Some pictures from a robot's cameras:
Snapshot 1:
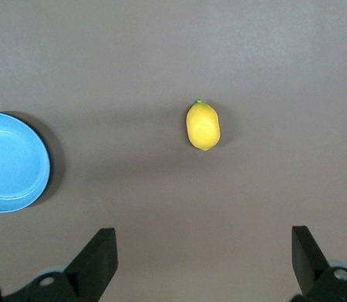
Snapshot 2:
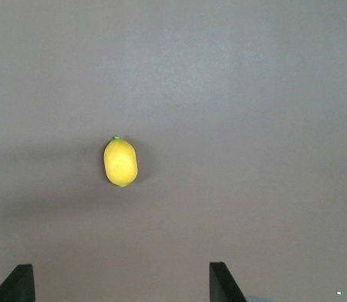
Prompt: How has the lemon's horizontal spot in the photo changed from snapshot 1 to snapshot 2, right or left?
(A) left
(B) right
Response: (A) left

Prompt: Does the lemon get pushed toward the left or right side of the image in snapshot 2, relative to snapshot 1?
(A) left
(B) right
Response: (A) left

